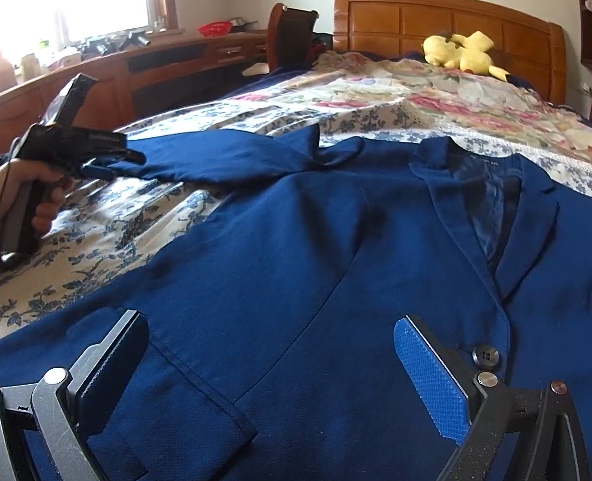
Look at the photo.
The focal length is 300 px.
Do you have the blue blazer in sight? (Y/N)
Y.
